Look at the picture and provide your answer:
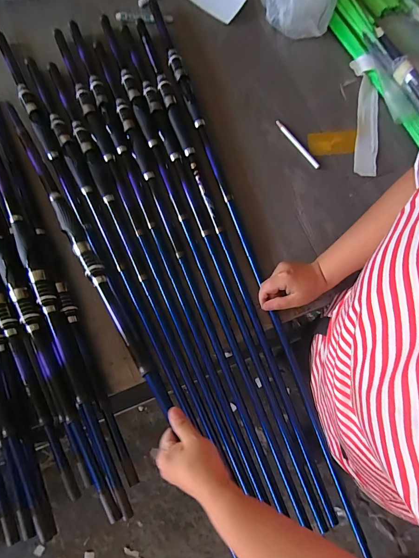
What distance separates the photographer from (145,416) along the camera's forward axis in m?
1.236

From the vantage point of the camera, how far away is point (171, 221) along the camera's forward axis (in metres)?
0.596

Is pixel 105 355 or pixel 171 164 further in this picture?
pixel 171 164

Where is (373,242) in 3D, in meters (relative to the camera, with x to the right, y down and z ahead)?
(0.236, -0.046, 0.446)

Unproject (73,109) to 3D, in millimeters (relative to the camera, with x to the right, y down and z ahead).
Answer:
(-252, -309, 702)

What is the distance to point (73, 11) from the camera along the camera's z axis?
897 millimetres

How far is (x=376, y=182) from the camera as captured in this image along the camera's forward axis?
1.954 ft

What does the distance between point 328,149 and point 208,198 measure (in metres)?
0.254

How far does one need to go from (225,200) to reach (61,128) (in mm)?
350

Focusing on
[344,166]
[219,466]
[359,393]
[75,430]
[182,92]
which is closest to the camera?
[359,393]

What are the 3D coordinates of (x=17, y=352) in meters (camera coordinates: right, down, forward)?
(-0.300, 0.126, 0.524)

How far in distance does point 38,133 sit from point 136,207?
0.256m

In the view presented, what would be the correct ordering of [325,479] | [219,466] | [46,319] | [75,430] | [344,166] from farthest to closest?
[325,479] > [344,166] > [46,319] > [75,430] > [219,466]

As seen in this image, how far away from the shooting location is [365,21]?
0.684 metres

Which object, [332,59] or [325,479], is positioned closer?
[332,59]

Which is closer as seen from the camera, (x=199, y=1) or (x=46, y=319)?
(x=46, y=319)

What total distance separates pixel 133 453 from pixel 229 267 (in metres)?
0.987

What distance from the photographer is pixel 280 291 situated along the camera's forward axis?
50.0cm

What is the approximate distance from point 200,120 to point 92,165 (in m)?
0.216

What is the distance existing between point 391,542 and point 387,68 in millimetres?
1405

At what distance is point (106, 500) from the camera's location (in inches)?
16.77

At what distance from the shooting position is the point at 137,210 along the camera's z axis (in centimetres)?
60.4

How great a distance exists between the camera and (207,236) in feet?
1.885
